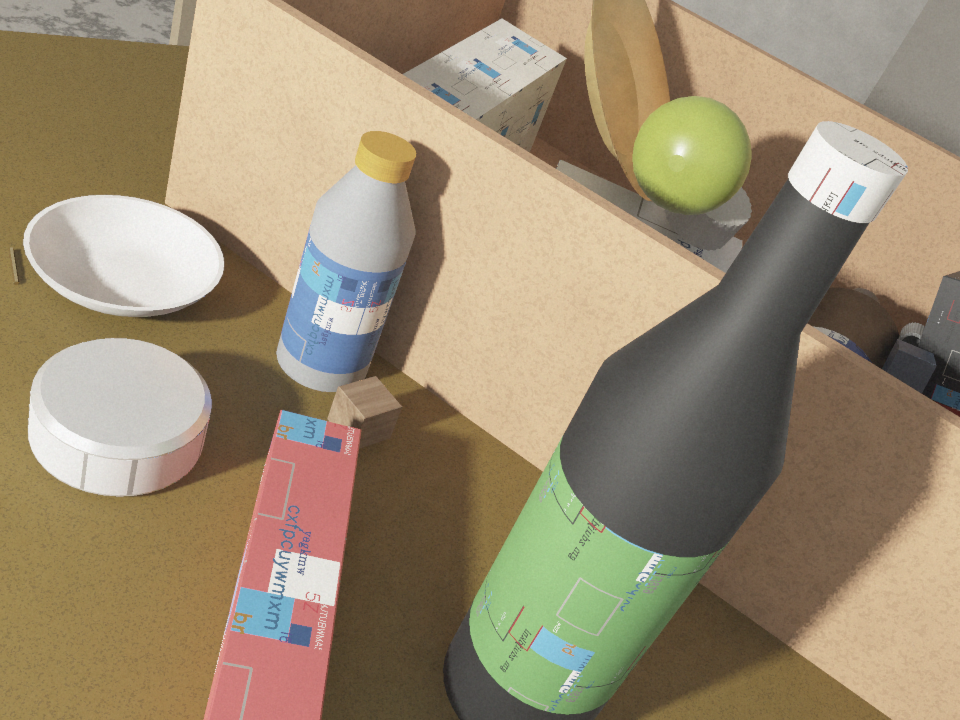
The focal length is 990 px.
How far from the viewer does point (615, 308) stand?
0.526 metres

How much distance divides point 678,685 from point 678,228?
354 millimetres

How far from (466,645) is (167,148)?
46.1 centimetres

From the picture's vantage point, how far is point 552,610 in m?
0.391

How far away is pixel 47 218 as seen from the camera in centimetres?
58.9

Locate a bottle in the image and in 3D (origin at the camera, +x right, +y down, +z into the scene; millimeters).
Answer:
(350, 268), at (-70, -49, 532)

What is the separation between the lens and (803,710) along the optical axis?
52.4 cm

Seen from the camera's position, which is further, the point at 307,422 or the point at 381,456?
the point at 381,456

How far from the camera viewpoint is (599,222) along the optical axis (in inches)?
20.10

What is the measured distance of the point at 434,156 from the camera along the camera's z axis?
1.794 ft

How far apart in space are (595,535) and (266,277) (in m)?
0.362

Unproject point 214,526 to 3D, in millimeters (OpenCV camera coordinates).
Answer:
(-131, 82, 488)

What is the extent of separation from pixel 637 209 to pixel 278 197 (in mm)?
284

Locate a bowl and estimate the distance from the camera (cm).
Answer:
(123, 255), 61.4 cm

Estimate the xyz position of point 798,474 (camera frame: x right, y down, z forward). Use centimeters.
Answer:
(16.5, 5.9, 51.0)

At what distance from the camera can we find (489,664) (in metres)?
0.427

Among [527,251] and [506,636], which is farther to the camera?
[527,251]

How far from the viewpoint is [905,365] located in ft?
2.058

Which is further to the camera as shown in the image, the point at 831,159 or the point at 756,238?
the point at 756,238
